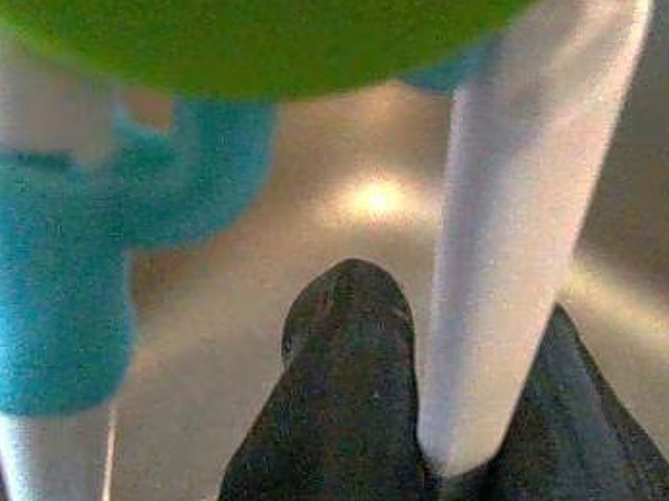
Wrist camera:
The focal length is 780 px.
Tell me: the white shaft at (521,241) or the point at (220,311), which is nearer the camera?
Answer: white shaft at (521,241)
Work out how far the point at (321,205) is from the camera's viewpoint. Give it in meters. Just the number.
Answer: 0.282
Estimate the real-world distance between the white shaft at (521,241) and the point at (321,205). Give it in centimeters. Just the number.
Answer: 22.8
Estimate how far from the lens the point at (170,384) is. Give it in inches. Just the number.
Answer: 9.5
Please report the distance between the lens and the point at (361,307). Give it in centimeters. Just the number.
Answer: 7.9
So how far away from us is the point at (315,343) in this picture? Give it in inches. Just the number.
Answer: 3.0
